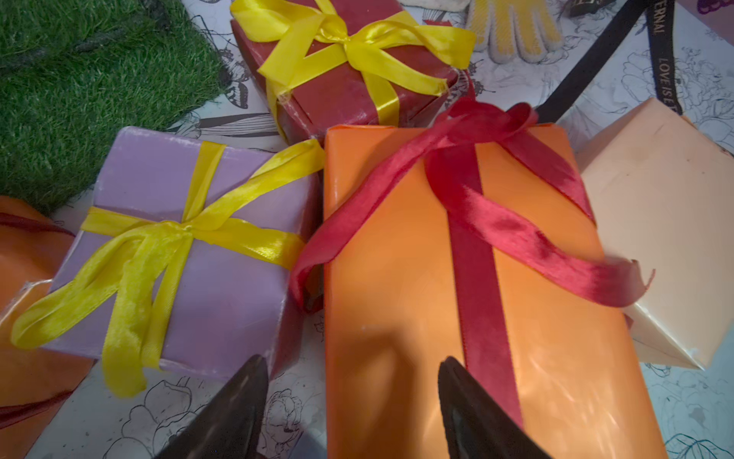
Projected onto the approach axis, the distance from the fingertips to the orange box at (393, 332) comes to 18 millimeters.
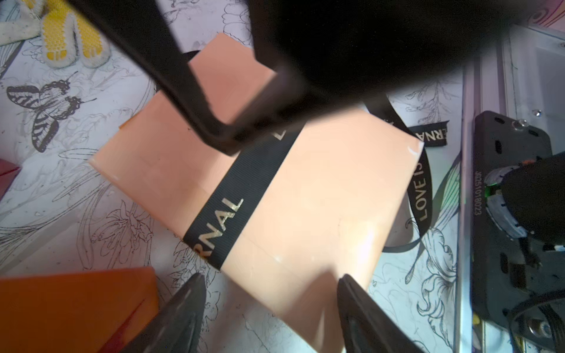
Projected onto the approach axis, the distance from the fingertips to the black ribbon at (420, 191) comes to 95 millimeters.
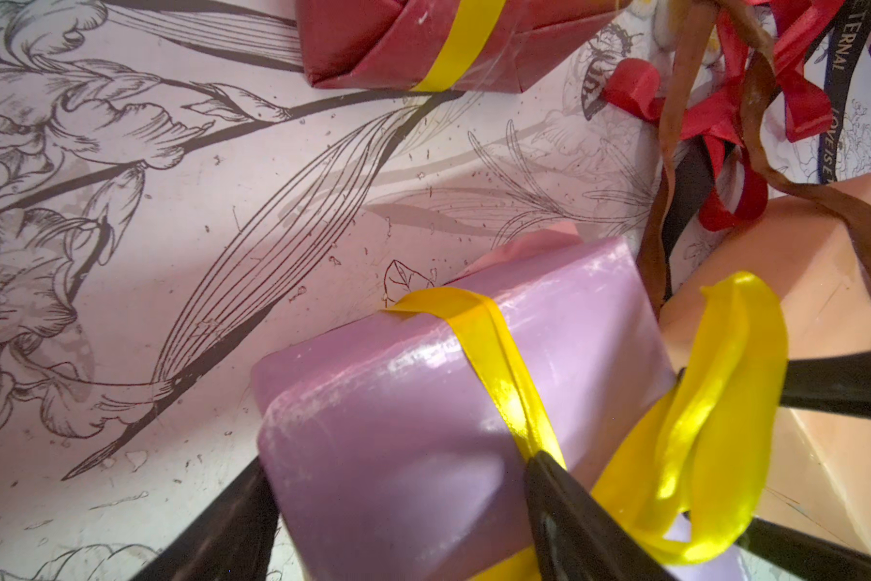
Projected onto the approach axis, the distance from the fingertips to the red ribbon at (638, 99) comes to 179 millimeters.
